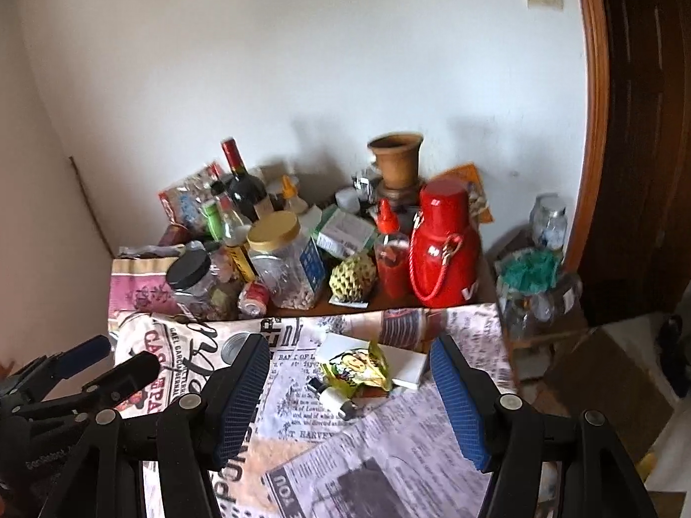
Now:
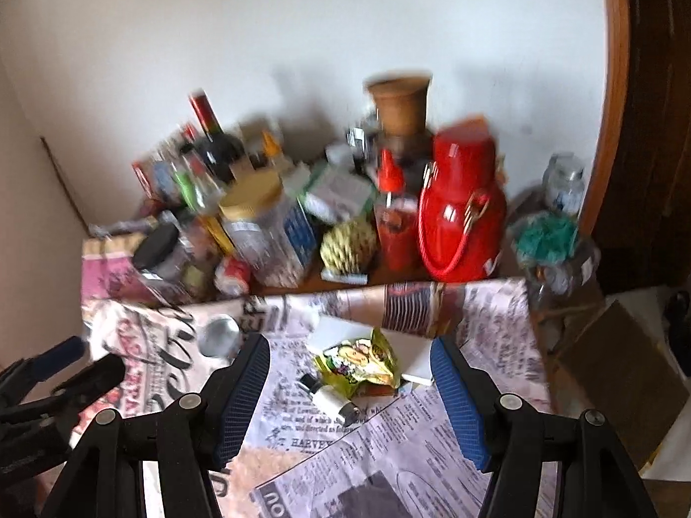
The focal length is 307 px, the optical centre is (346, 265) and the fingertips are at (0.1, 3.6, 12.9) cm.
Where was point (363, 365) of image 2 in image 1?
[361, 371]
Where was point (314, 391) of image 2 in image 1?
[320, 392]
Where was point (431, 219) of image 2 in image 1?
[418, 255]
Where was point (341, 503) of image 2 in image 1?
[339, 484]
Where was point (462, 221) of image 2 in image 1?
[441, 257]
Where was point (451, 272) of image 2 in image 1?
[434, 298]
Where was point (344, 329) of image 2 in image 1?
[347, 342]
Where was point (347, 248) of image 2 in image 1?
[351, 279]
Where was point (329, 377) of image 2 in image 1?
[333, 381]
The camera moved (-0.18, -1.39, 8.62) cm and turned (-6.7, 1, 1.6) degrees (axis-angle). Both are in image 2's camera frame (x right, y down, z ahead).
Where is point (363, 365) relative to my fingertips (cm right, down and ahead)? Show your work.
In image 1: (361, 371)
Lens distortion: small
Without the rotation = (361, 371) rotated by (6.7, -1, -1.6) degrees = (358, 332)
Shift in y = 332 − 365 = -33 px
Pixels from centre = 332 − 265 = 67 px
Depth = (focal length × move down − pixels from centre × move ahead) ÷ shift = (307 × (-1.39) − 67 × 8.62) ÷ (-33) = (-426.73 − 577.54) ÷ (-33) = -1004.27 ÷ (-33) = 30.4 cm
Right of the camera ≈ 1.7 cm
Down from the camera ≈ 10.3 cm
Offset = (right, down, depth) − fingertips = (1.7, 10.3, 30.4) − (0.1, 3.6, 12.9) = (1.6, 6.7, 17.5) cm
Between the fingers? no
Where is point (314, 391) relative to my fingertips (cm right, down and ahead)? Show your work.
In image 1: (320, 392)
Lens distortion: small
Without the rotation = (320, 392) rotated by (6.7, -1, -1.6) degrees = (319, 353)
Shift in y = 353 − 391 = -38 px
Pixels from centre = 353 − 265 = 88 px
Depth = (focal length × move down − pixels from centre × move ahead) ÷ shift = (307 × (-1.39) − 88 × 8.62) ÷ (-38) = (-426.73 − 758.56) ÷ (-38) = -1185.29 ÷ (-38) = 31.2 cm
Right of the camera ≈ -3.5 cm
Down from the camera ≈ 13.8 cm
Offset = (right, down, depth) − fingertips = (-3.5, 13.8, 31.2) − (0.1, 3.6, 12.9) = (-3.6, 10.2, 18.3) cm
Between the fingers? no
